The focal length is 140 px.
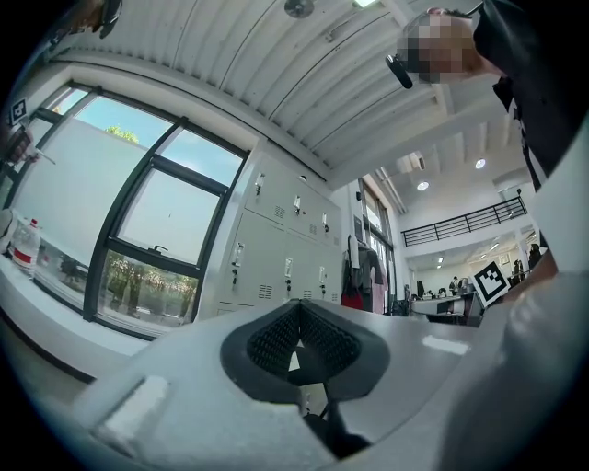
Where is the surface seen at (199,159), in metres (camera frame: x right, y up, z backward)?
(-1.050, 0.780, -1.235)

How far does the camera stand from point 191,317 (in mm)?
859

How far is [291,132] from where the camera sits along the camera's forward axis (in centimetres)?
162.7

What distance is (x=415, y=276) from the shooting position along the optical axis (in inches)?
217.20

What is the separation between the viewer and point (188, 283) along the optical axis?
94.9cm

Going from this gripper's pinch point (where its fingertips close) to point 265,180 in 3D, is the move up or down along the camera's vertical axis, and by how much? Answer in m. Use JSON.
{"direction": "up", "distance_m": 0.353}

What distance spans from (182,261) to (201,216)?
1.436 ft

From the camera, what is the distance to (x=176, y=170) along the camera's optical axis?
3.312ft

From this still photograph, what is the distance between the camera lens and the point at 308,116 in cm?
140.0

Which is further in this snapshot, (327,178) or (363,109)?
(327,178)

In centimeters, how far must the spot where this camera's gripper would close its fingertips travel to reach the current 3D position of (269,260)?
60.1

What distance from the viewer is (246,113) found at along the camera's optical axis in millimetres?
1254

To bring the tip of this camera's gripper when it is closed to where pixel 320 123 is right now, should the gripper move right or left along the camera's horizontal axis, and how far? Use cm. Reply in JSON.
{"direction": "right", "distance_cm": 30.5}

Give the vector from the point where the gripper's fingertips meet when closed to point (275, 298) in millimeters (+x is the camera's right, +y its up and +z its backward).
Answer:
(-109, -287, -543)

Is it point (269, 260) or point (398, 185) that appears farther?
point (398, 185)

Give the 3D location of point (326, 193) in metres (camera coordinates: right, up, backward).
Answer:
(0.468, 0.576, -2.062)

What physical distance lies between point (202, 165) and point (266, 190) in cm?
107.3

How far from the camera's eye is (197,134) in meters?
1.250

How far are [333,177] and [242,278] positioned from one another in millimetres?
1995

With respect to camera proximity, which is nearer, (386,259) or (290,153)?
(290,153)

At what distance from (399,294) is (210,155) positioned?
653.5 cm

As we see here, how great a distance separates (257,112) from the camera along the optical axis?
1361 mm

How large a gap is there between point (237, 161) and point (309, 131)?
1.007m

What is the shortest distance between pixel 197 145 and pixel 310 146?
147.2cm

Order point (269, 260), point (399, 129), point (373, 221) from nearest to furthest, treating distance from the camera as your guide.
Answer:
1. point (269, 260)
2. point (399, 129)
3. point (373, 221)

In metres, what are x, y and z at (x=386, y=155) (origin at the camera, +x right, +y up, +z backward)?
(1.157, 0.955, -1.448)

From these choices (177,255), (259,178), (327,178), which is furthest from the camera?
(327,178)
